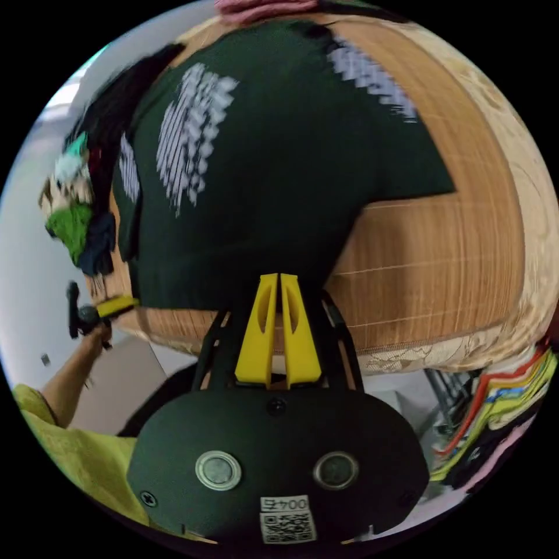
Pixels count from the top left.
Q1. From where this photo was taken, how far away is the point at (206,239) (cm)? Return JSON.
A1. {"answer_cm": 25.8}

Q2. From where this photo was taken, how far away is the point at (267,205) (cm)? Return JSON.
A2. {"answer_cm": 21.3}

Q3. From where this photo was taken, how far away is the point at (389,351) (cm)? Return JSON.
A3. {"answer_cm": 21.3}

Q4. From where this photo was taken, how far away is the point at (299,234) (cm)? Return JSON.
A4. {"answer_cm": 20.9}

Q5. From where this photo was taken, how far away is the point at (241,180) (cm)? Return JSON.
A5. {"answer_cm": 21.6}

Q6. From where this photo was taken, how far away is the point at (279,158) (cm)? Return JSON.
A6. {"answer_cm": 19.0}

